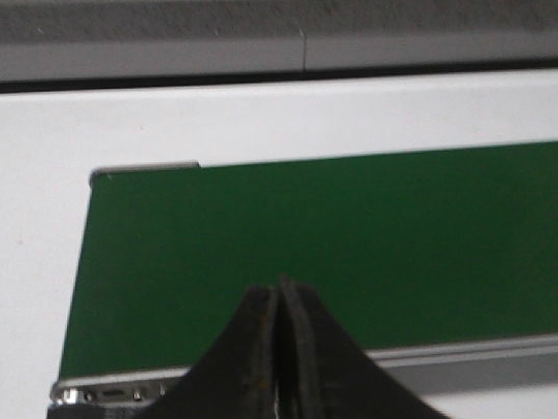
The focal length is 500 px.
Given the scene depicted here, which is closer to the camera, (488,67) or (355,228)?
(355,228)

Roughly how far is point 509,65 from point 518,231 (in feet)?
0.998

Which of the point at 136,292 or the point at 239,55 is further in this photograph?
the point at 239,55

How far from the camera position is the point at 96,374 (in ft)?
0.901

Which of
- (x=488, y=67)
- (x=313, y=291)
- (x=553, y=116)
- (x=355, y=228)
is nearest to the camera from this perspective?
(x=313, y=291)

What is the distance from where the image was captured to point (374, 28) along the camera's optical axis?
506 mm

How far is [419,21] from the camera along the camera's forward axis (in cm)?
50.2

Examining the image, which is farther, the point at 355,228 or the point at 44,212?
the point at 44,212

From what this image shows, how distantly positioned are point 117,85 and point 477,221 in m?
0.396

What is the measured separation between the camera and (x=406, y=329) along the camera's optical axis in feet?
0.967

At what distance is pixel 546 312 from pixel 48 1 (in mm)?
473

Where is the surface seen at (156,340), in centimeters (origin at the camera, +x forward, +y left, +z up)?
(28.8, 6.9, -7.4)

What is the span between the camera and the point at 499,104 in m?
0.532

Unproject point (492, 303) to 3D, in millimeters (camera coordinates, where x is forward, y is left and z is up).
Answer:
(306, -127, -56)

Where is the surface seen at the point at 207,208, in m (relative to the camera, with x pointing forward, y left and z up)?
(0.351, 0.050, 0.000)

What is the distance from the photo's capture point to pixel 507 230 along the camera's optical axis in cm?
34.1

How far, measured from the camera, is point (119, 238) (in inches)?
13.12

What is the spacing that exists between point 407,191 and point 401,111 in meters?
0.188

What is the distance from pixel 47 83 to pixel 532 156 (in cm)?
47.3

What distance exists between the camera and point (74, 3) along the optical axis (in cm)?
46.4

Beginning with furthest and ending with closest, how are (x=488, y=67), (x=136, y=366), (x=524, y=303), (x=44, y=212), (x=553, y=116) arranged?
(x=488, y=67) → (x=553, y=116) → (x=44, y=212) → (x=524, y=303) → (x=136, y=366)

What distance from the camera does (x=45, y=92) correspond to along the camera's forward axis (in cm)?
54.3

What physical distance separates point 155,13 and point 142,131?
0.367 ft
